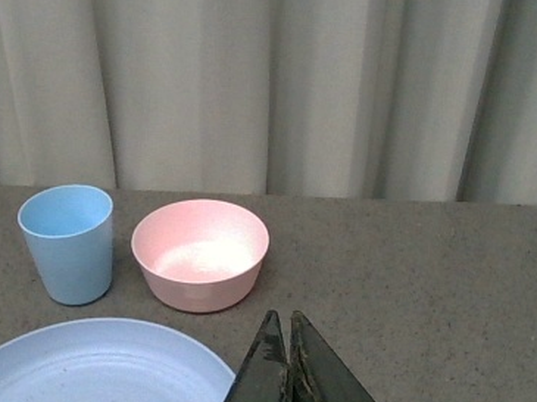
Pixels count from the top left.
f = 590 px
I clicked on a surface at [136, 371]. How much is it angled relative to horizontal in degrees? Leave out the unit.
21

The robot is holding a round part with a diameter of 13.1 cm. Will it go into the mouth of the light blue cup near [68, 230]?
no

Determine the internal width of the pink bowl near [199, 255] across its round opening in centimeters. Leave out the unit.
11.4

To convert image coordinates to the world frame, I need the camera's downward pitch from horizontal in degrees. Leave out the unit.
33

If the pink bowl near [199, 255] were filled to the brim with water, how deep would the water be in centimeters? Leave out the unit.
4.5

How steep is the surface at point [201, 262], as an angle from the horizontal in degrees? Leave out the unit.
11

